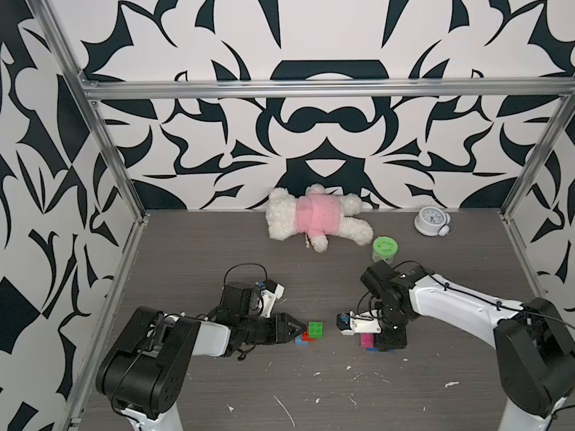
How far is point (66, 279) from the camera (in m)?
0.921
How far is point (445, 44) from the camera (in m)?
0.886
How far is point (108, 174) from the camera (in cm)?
111.2
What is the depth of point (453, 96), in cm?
98.9
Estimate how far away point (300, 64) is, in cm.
93.1
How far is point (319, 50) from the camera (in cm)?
89.4
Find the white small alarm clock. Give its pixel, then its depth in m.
(432, 221), 1.160 m
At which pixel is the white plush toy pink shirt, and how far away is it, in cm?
(316, 216), 109.8 cm
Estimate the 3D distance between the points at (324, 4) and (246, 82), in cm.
25.0
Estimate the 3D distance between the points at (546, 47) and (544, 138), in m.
0.250
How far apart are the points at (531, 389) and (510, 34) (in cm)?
78.0
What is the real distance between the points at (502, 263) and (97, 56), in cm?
119.3
